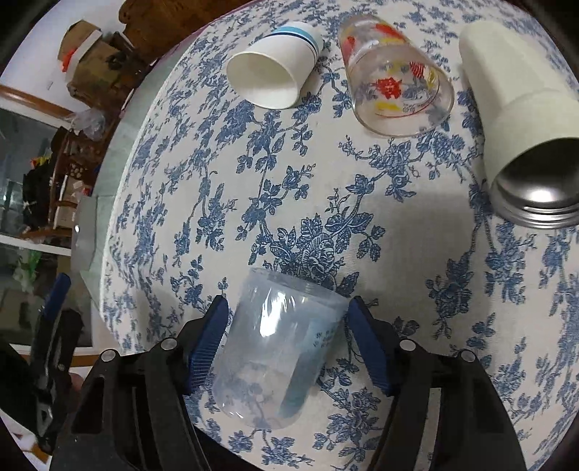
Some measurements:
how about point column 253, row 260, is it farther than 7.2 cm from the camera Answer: yes
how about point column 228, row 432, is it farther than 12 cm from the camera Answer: yes
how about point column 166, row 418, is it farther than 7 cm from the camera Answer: no
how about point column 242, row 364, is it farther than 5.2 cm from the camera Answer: yes
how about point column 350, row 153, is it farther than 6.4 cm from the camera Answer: yes
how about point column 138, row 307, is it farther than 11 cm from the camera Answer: yes
